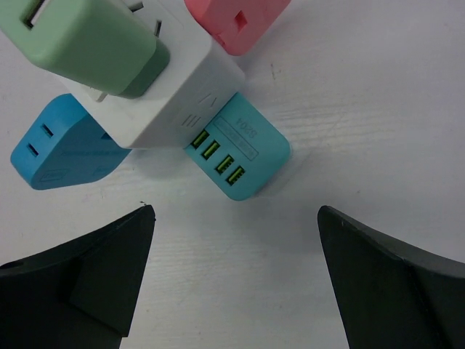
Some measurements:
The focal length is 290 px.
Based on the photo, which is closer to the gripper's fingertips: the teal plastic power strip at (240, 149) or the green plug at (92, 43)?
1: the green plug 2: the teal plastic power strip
2
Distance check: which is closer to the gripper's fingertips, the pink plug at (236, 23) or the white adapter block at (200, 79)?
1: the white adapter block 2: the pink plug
1
